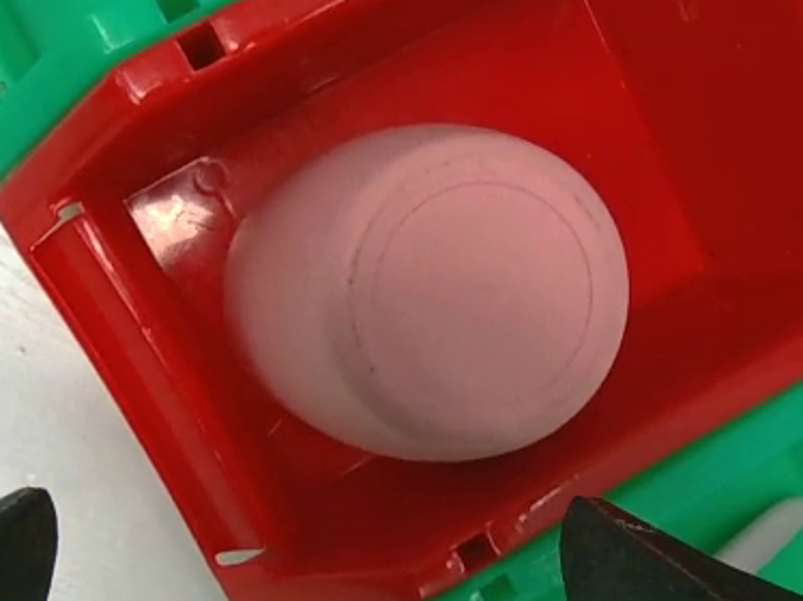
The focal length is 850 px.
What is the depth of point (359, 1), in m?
0.160
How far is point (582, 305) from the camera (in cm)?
13.7
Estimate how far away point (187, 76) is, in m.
0.154
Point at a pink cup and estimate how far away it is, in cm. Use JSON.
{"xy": [428, 282], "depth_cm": 13.3}
